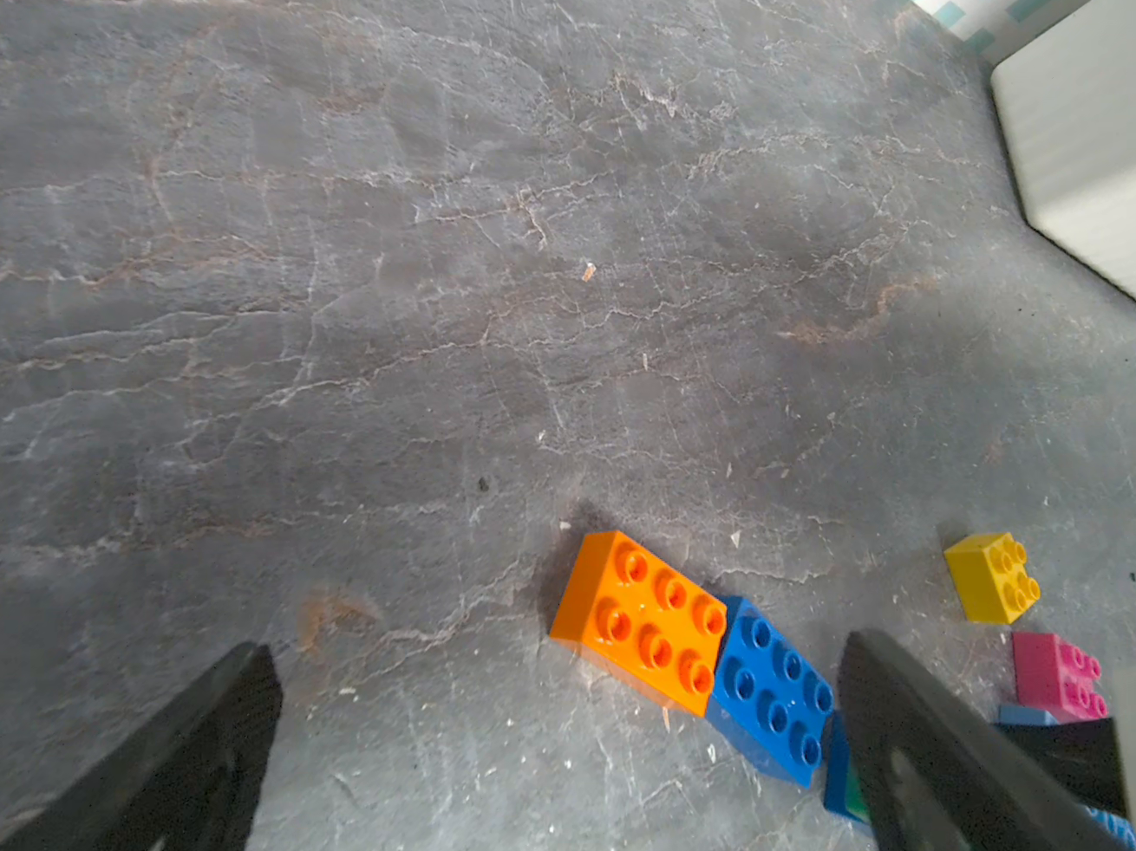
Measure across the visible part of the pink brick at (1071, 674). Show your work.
Actual size ≈ 4.0 cm
Edge pixels: (1016, 679), (1101, 672)
Size in the image = √((1101 − 1016)² + (679 − 672)²) = 85 px
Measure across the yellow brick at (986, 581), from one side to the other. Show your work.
Actual size ≈ 3.5 cm
Edge pixels: (958, 591), (1024, 568)
Size in the image = √((1024 − 958)² + (591 − 568)²) = 70 px
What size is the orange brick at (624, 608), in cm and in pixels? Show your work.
Actual size ≈ 5.2 cm
Edge pixels: (572, 576), (714, 663)
Size in the image = √((714 − 572)² + (663 − 576)²) = 167 px
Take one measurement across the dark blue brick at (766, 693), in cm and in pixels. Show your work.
Actual size ≈ 3.6 cm
Edge pixels: (724, 735), (804, 658)
Size in the image = √((804 − 724)² + (735 − 658)²) = 111 px
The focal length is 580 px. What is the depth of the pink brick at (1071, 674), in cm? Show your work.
Distance = focal length × actual size ÷ size in the image = 580 × 4.0 ÷ 85 = 27.3 cm
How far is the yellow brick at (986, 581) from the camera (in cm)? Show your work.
Distance = focal length × actual size ÷ size in the image = 580 × 3.5 ÷ 70 = 29.0 cm
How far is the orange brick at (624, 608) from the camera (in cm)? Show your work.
Distance = focal length × actual size ÷ size in the image = 580 × 5.2 ÷ 167 = 18.1 cm
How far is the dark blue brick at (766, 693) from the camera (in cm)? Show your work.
Distance = focal length × actual size ÷ size in the image = 580 × 3.6 ÷ 111 = 18.8 cm
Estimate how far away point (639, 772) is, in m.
0.18
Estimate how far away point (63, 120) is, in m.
0.15
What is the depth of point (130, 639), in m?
0.13
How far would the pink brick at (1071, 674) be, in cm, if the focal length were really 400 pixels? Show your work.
Distance = focal length × actual size ÷ size in the image = 400 × 4.0 ÷ 85 = 18.8 cm
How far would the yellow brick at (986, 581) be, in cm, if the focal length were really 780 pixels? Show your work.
Distance = focal length × actual size ÷ size in the image = 780 × 3.5 ÷ 70 = 39.0 cm
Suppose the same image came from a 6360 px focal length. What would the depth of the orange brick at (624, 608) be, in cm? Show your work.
Distance = focal length × actual size ÷ size in the image = 6360 × 5.2 ÷ 167 = 198.0 cm
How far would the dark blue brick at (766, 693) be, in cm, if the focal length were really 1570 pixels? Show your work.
Distance = focal length × actual size ÷ size in the image = 1570 × 3.6 ÷ 111 = 50.9 cm
